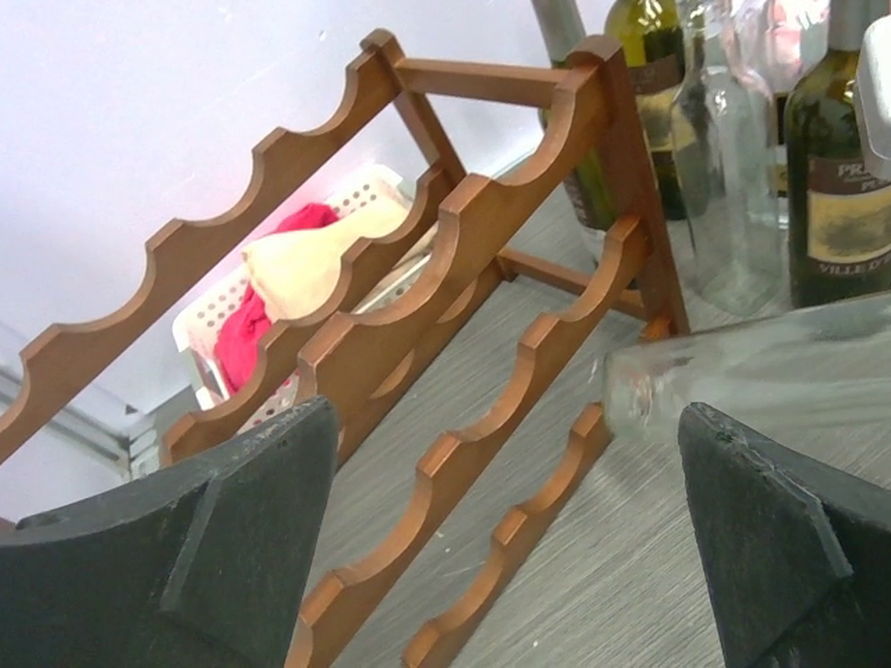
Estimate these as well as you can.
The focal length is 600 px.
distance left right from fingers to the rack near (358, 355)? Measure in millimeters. 67mm left
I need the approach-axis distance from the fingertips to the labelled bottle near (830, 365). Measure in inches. Roughly 3.5in
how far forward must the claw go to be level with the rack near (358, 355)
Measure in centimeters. Roughly 8.2cm
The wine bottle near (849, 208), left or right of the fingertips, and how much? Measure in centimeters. 20.4cm right
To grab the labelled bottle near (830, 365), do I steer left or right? Right
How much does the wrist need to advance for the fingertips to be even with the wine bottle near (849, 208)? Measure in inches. Roughly 8.2in
